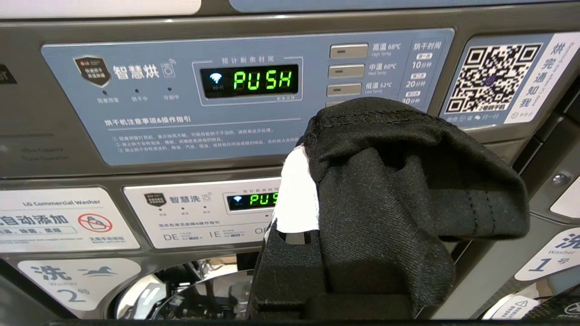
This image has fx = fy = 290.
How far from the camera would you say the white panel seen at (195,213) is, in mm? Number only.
311
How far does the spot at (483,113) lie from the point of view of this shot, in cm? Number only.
27.4
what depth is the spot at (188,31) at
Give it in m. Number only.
0.187
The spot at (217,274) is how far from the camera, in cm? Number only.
42.8
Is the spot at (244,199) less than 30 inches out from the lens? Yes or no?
Yes.
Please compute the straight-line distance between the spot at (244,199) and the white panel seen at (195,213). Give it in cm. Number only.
5.6
